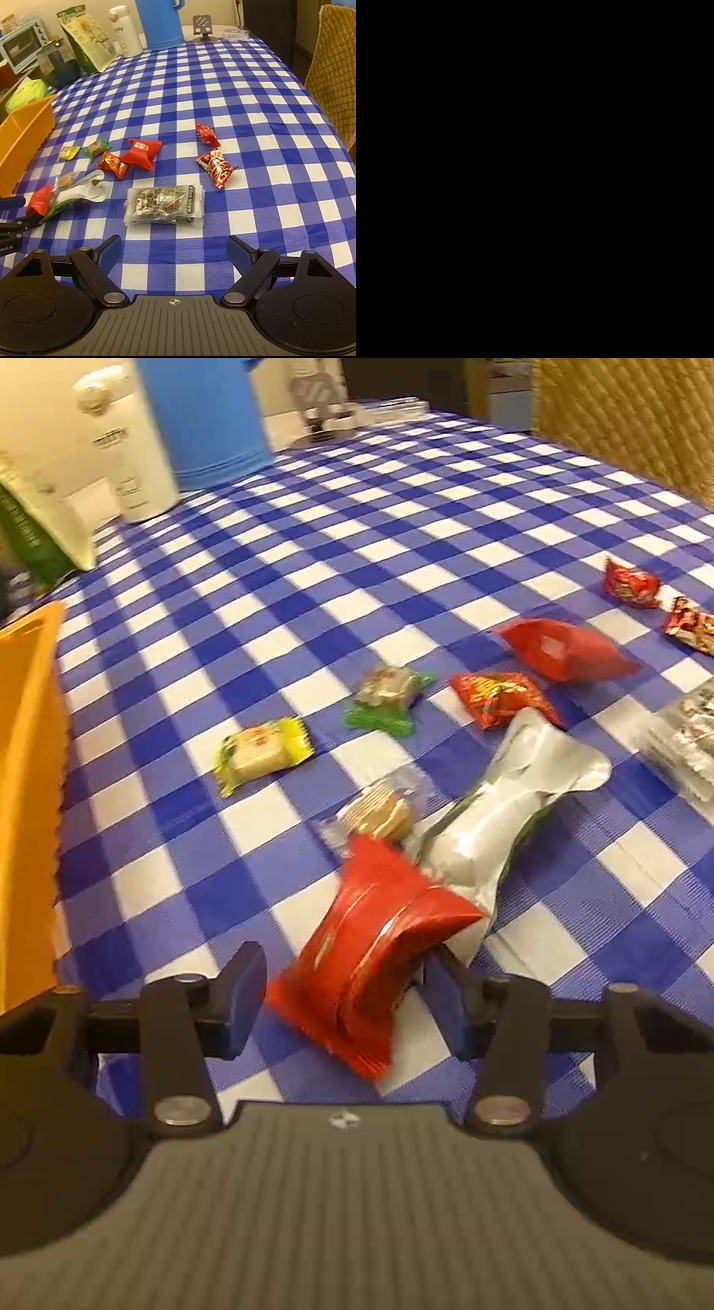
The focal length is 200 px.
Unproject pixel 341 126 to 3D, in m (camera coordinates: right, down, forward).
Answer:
(0.660, -0.217, 0.615)

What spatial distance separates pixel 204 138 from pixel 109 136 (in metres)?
0.160

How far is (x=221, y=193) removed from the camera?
0.754 ft

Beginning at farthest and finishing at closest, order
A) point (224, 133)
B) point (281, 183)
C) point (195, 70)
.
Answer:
point (195, 70)
point (224, 133)
point (281, 183)

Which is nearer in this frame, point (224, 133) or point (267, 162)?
point (267, 162)

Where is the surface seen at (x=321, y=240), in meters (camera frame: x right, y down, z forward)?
(0.155, 0.065, 0.173)

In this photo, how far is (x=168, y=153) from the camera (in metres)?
0.280

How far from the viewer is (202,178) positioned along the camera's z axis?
246 mm

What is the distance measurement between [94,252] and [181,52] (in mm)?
582

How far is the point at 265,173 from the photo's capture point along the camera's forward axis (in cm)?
23.5

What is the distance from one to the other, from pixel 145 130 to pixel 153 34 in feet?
1.433

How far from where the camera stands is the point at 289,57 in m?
0.857

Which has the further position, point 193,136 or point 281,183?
point 193,136

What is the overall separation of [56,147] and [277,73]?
489 mm

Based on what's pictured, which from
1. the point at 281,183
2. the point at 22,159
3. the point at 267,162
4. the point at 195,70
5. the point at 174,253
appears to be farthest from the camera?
the point at 195,70

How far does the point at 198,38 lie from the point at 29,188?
675 mm

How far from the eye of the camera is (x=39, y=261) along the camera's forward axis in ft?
0.225

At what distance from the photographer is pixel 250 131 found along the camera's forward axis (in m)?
0.281

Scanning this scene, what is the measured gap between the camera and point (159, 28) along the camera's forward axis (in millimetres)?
515

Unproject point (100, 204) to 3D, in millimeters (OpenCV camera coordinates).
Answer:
(-99, 33, 248)

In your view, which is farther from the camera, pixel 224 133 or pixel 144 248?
pixel 224 133

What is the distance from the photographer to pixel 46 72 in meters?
0.485

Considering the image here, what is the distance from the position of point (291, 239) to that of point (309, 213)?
40mm
